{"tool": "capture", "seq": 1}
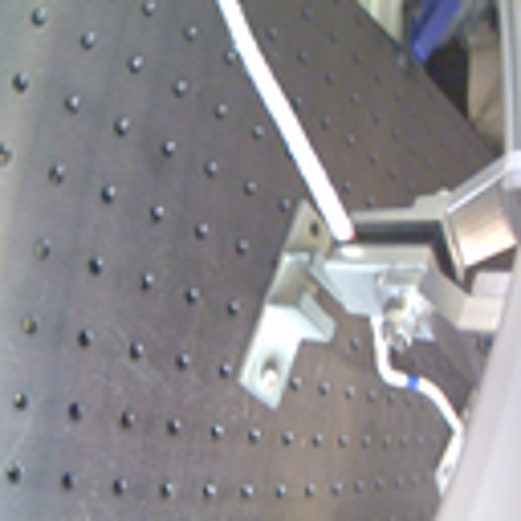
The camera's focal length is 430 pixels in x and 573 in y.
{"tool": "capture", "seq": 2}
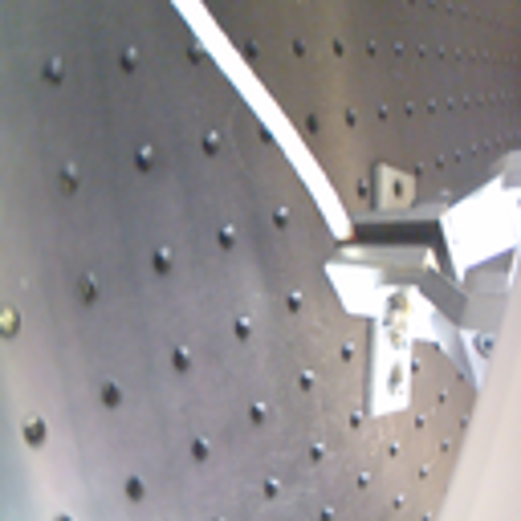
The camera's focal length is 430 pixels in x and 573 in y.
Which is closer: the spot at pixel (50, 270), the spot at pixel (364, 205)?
The spot at pixel (50, 270).
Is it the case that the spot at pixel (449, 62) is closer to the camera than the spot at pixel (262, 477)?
No.
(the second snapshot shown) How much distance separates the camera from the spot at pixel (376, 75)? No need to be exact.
0.20 metres.
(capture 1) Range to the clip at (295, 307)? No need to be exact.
0.22 metres.
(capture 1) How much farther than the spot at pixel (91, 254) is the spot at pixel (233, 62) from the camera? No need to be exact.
0.05 metres.
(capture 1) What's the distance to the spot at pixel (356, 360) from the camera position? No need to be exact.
0.28 metres.
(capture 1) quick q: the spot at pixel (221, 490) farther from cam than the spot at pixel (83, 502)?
Yes.
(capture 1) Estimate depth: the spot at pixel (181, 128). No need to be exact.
0.21 metres.
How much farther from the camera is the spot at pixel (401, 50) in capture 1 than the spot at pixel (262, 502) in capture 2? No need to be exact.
0.17 metres.
